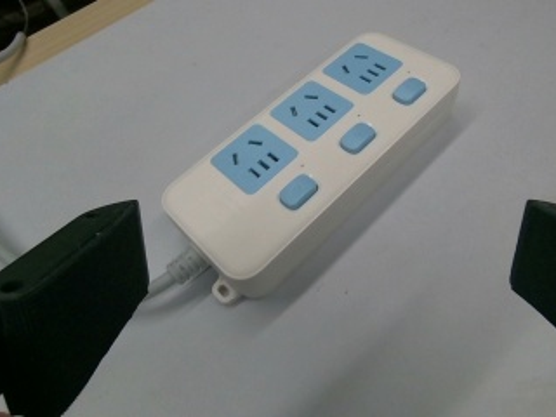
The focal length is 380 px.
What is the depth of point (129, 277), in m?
0.085
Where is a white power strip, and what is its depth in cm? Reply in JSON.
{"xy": [311, 160], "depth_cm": 18.6}
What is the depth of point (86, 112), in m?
0.274
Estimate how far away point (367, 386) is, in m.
0.157
